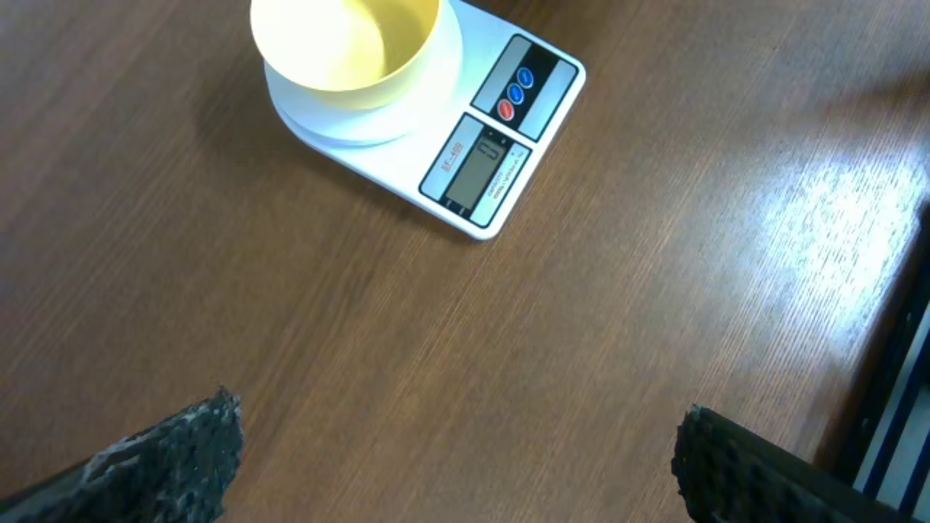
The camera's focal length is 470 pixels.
Left/right offset of the white scale near (451, 146) with respect to the end effector, in inches? Just the number. Count right as positive.
=> -0.4
With depth held fixed, what translation aligns the gripper with the pale-yellow bowl near (343, 45), in inches? Just the number. Use signs: + is right and up.
=> -3.4, 2.5
Where do I need to move, side to side and up and down, to be pointing at the blue TARE button near (525, 74), in inches? Just the number. Use signs: + is right and up.
=> 1.7, 1.7
Along the approach direction, how far is the white scale near (451, 146) past the fingertips, in inches? Just the number.
=> 10.3
Tell me the along-axis distance from the gripper's tips to the blue TARE button near (525, 74). Use inches. Just the number.
=> 11.7
